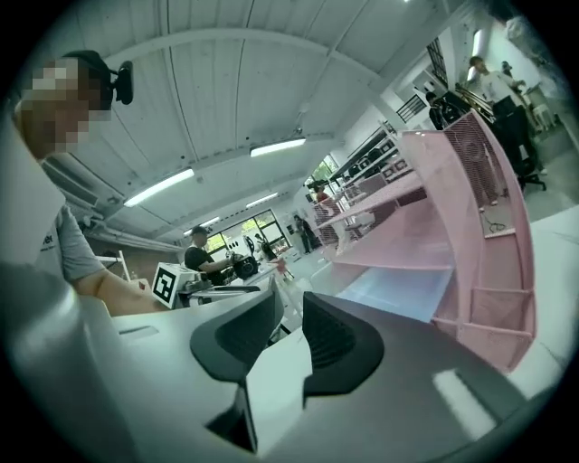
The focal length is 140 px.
the spot at (x=215, y=168) depth value (meters) = 2.50
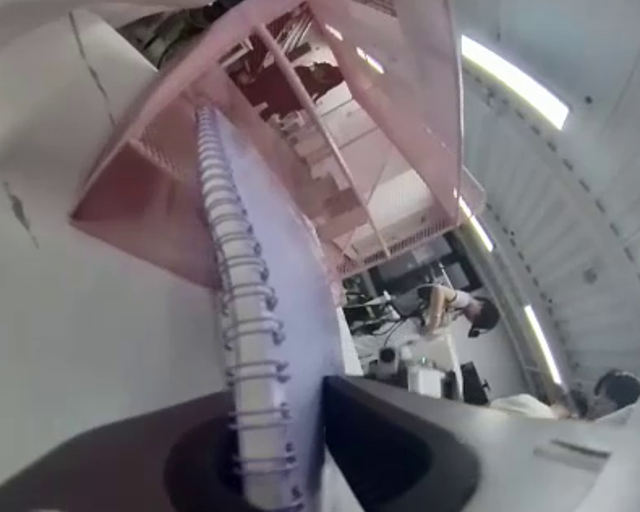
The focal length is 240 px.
the spot at (x=388, y=370) depth value (meters) = 0.26
